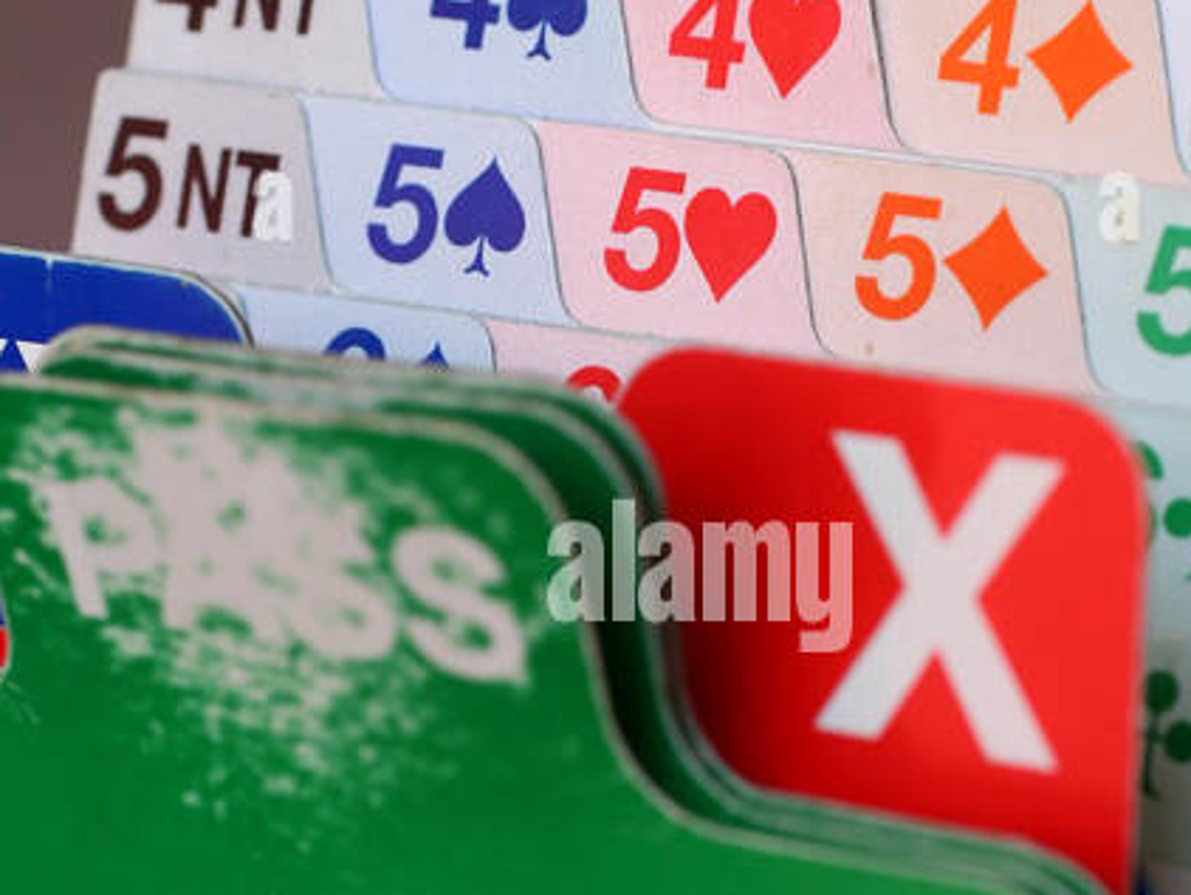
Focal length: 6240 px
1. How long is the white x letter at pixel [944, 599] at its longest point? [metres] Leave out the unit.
0.013
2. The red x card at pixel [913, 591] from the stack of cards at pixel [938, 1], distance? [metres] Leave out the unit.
0.032
